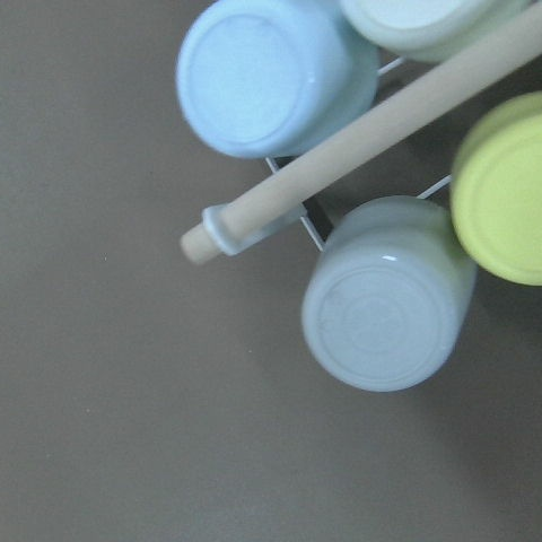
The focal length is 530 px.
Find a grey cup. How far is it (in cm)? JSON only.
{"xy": [384, 299], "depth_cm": 20.4}
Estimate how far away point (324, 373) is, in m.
0.374
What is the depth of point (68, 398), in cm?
43.7
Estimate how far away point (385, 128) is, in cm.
18.7
